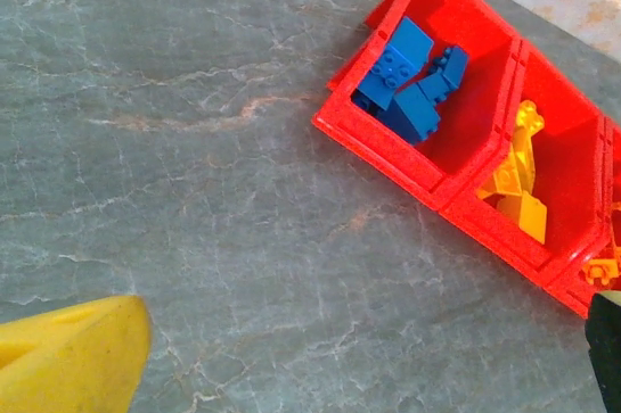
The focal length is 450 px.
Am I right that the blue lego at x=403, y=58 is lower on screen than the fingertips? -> no
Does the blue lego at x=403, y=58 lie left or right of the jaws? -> right
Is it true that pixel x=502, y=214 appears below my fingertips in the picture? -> no
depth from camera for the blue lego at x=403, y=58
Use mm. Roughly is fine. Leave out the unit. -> 328
